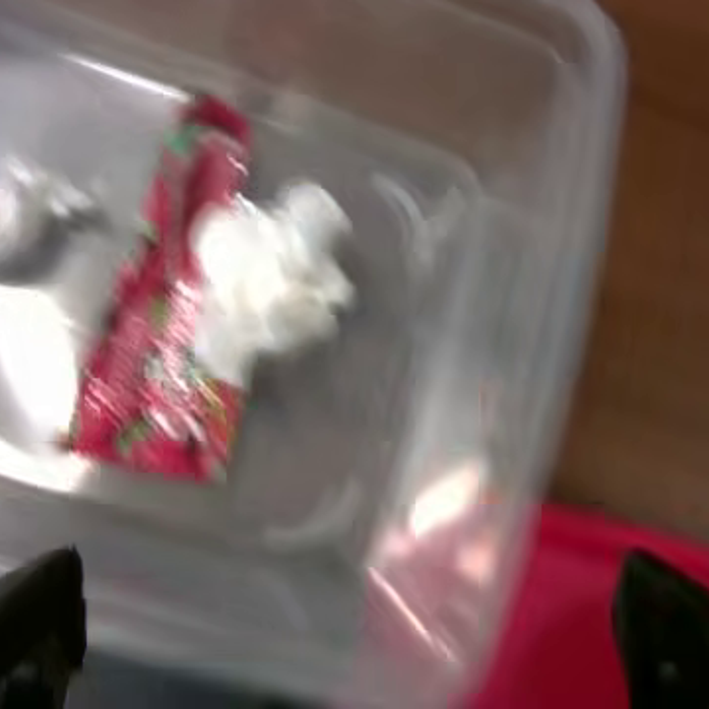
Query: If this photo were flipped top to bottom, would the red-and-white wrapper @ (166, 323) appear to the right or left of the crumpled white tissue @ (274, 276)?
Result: left
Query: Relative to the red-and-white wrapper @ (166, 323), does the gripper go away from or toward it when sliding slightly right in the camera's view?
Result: away from
